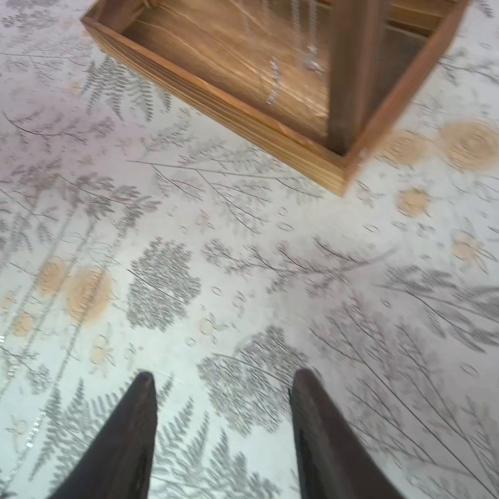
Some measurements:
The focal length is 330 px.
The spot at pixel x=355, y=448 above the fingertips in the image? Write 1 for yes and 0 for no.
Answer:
0.
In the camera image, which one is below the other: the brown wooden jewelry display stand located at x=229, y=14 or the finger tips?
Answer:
The finger tips.
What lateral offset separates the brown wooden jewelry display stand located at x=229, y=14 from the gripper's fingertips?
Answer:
0.2 inches right.
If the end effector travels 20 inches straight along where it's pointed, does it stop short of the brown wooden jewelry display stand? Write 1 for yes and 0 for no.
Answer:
0
